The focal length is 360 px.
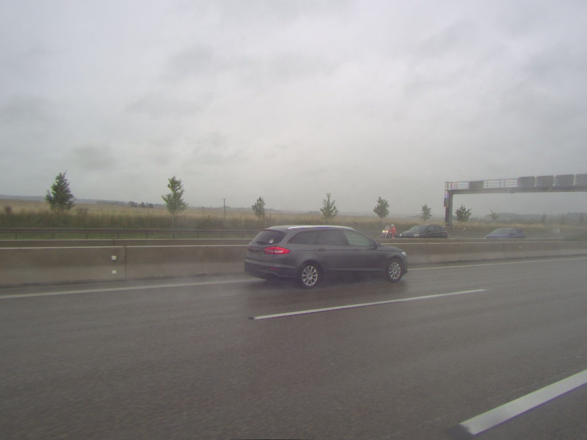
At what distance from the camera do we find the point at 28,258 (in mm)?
7921

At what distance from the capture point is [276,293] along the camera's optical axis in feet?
24.8

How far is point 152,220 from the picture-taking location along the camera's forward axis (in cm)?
2950

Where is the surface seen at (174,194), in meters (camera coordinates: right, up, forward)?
(-11.92, 2.48, 35.43)

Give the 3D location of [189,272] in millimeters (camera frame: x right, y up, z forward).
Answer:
(-2025, -994, 6929)

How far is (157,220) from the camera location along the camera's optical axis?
2975 centimetres

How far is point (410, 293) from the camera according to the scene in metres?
7.98

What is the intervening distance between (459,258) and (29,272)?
16.2 metres

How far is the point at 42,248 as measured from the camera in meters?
8.05

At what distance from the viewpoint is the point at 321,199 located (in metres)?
46.5

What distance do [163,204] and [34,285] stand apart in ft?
92.3

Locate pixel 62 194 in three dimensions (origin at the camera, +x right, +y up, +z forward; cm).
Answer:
(-1982, 214, 2991)

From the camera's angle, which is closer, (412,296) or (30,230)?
(412,296)

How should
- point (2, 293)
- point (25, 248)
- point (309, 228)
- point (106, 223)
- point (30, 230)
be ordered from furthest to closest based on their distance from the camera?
1. point (309, 228)
2. point (106, 223)
3. point (30, 230)
4. point (25, 248)
5. point (2, 293)

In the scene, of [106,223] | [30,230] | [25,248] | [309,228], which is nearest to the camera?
[25,248]

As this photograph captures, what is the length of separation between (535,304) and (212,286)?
20.5 ft

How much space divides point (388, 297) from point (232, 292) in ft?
10.3

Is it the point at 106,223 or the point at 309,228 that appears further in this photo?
the point at 309,228

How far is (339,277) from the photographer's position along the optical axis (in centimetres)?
890

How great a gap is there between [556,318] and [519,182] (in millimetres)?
44510

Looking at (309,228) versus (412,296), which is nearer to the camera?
(412,296)

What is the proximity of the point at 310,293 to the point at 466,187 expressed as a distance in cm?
4733

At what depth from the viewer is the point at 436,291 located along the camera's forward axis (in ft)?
26.6
